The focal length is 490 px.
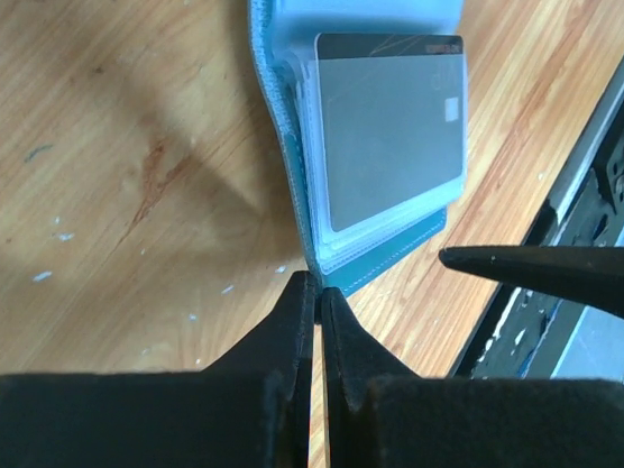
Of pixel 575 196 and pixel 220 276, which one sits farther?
pixel 575 196

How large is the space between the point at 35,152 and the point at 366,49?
3.60 inches

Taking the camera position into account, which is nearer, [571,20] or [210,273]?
[210,273]

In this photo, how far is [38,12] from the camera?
10.5cm

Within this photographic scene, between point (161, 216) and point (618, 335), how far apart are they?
19.92 inches

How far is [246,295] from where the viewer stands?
0.163 meters

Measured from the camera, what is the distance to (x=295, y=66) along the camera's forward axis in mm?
127

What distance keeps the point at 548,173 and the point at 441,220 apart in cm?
13.5

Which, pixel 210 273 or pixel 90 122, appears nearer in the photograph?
pixel 90 122

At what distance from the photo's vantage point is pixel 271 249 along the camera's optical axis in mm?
165

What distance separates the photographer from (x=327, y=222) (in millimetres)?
138

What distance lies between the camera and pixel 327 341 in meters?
0.094

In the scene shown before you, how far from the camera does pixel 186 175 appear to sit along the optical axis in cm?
13.8

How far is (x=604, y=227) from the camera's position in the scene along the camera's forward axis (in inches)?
14.33

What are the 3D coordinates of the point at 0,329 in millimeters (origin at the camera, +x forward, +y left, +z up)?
(117, 75, -23)

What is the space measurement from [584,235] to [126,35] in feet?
1.124

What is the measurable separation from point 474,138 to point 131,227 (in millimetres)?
163

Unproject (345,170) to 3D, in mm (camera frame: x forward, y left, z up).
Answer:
(140, -10, 18)

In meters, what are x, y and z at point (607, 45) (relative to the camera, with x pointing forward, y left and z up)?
(0.297, -0.187, 0.119)

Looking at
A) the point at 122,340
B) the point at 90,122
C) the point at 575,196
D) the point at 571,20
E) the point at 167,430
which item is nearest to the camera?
the point at 167,430

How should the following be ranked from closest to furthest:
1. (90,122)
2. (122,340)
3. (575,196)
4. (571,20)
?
1. (90,122)
2. (122,340)
3. (571,20)
4. (575,196)

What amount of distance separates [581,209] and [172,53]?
31.2 cm

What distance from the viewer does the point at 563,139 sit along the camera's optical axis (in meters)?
0.292
